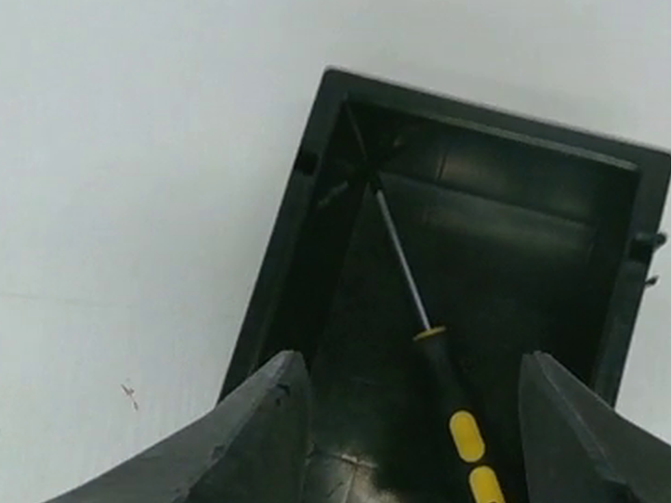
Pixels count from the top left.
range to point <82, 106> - 37.1 centimetres
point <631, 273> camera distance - 24.4 centimetres
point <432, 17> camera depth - 35.5 centimetres
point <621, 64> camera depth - 33.8 centimetres
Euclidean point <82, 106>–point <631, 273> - 25.1 centimetres
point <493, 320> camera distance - 32.1 centimetres
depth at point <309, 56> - 36.0 centimetres
